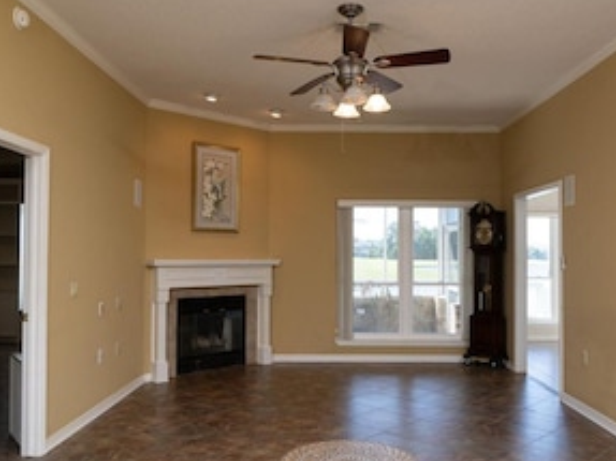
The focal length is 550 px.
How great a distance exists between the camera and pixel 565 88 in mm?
4922

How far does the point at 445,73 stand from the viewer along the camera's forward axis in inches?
188

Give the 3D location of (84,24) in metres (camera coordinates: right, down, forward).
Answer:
(-1.54, -1.43, 3.86)

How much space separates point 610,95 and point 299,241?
381cm

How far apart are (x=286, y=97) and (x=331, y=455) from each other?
3.40m

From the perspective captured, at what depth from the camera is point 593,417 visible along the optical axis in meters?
4.40

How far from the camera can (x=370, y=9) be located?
11.5ft

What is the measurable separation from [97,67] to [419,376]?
445 cm

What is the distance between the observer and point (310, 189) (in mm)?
6880

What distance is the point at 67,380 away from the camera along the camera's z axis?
4031mm

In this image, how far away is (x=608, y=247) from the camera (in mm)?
4165

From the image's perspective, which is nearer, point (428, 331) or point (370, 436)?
point (370, 436)

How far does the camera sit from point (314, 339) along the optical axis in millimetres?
6843

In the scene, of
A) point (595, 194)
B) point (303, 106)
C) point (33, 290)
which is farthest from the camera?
point (303, 106)

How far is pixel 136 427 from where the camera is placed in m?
4.30

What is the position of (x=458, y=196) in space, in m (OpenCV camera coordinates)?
(1.87, -0.42, 6.81)

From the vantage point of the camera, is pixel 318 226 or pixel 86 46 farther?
pixel 318 226

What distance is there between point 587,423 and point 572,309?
0.95 meters

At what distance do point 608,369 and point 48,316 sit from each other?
4.10 m

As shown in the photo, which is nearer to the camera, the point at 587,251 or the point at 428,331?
the point at 587,251

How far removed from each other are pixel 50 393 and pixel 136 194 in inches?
86.5

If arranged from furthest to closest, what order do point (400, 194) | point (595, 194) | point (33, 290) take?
1. point (400, 194)
2. point (595, 194)
3. point (33, 290)

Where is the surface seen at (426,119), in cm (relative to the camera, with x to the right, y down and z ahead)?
(139, -131, 645)
